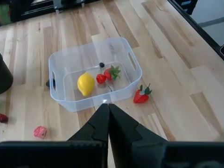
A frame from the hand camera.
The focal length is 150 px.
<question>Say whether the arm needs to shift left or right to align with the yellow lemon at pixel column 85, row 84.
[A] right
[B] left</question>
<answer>B</answer>
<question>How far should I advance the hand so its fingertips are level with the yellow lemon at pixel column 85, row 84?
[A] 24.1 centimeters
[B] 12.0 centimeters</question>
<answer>A</answer>
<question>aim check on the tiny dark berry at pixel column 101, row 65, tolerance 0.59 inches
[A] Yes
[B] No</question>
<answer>B</answer>
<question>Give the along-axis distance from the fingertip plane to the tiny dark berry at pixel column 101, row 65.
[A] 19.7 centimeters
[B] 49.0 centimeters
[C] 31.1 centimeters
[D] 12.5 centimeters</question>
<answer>C</answer>
